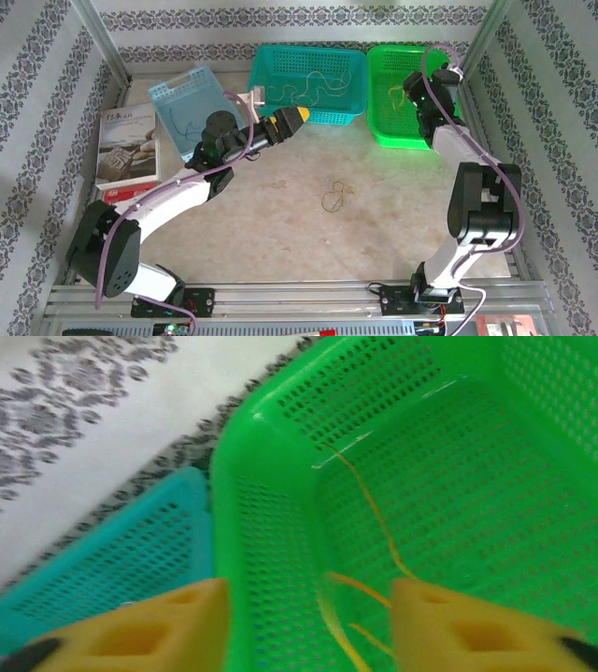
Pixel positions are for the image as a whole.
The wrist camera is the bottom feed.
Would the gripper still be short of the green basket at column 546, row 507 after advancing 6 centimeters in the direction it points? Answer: yep
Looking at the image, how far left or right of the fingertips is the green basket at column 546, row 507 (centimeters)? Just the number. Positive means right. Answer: 15.3
